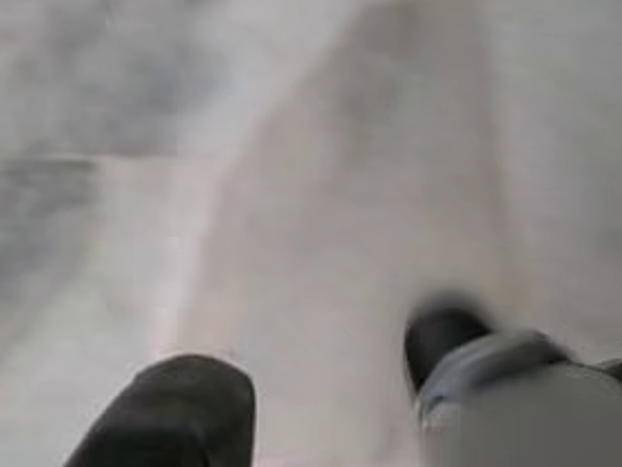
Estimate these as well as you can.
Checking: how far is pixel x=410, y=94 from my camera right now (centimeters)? Around 61.6 cm.
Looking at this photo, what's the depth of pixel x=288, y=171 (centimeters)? Roughly 62.6 cm from the viewpoint.
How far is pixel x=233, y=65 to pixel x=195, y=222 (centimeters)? My estimate is 11.0 cm.
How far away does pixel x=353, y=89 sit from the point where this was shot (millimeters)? Around 622 mm.
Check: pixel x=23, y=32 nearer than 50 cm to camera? nope
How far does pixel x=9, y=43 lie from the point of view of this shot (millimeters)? Roughly 653 mm from the viewpoint.
